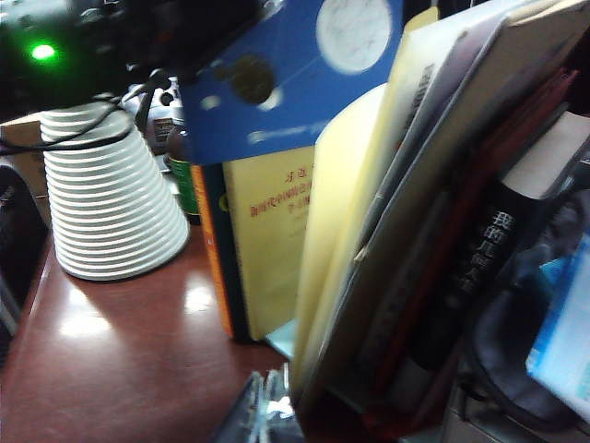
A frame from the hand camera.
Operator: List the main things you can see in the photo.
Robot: A ribbed cone-shaped object, a row of books and papers, a bottle, dark cables and a glossy tabletop are in view.
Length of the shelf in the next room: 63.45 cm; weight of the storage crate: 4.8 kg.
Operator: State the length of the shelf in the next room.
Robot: The shelf in the next room is 63.45 cm long.
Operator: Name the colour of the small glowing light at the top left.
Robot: Bright green
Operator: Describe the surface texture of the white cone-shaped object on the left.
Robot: Horizontal ridges all around
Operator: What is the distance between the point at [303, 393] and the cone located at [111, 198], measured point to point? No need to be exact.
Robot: 0.31m
